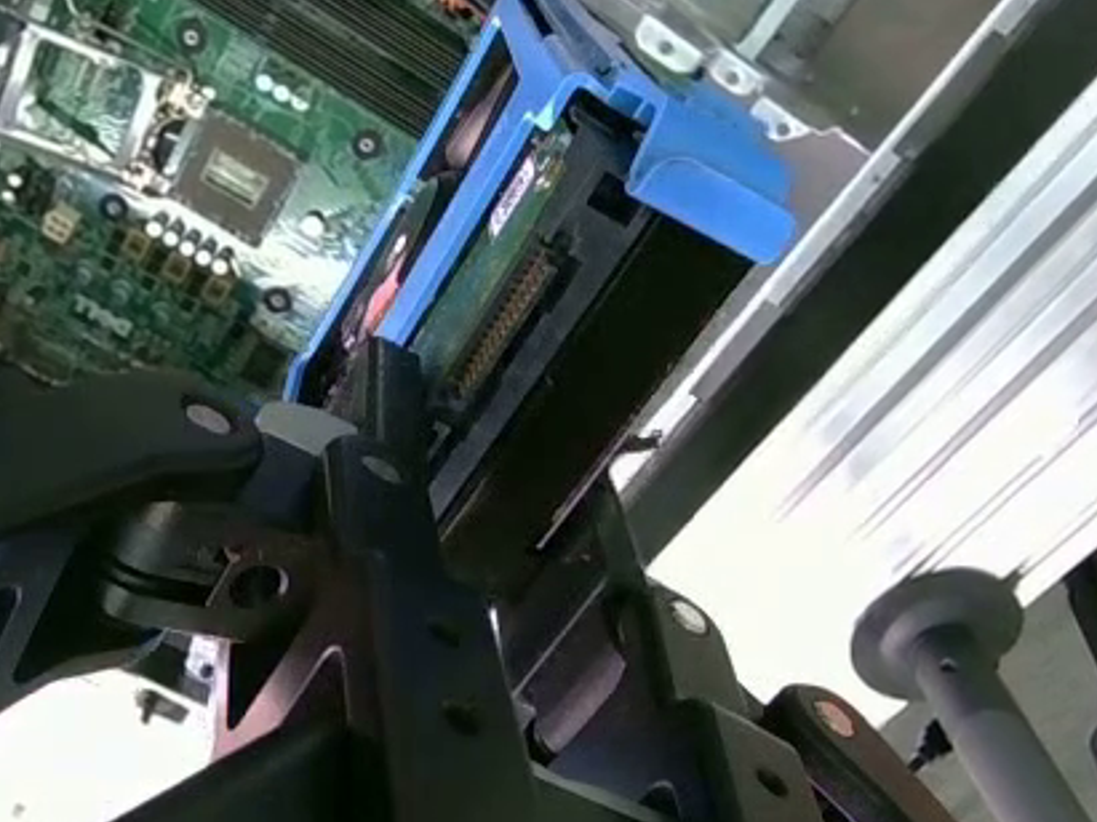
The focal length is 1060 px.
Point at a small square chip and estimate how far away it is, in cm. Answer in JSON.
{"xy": [238, 174], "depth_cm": 41.2}
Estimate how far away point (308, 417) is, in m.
0.127
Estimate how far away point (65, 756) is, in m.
0.627
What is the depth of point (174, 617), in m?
0.107
